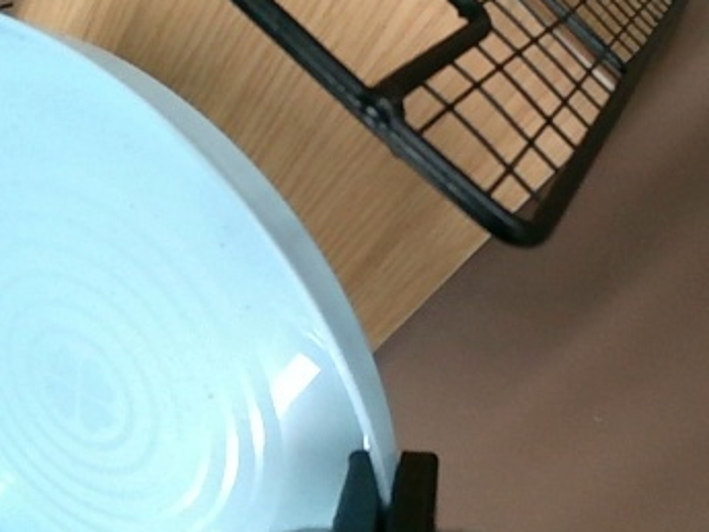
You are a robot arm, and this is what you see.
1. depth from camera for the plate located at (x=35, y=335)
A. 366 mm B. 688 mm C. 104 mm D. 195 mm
D
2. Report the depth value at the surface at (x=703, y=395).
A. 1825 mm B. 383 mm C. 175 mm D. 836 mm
B
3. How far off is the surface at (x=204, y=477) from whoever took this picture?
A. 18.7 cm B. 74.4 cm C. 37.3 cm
A
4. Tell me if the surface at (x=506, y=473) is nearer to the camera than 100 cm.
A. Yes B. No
A
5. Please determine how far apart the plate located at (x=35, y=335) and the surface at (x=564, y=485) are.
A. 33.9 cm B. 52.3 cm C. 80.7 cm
A
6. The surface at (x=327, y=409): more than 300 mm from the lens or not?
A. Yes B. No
B
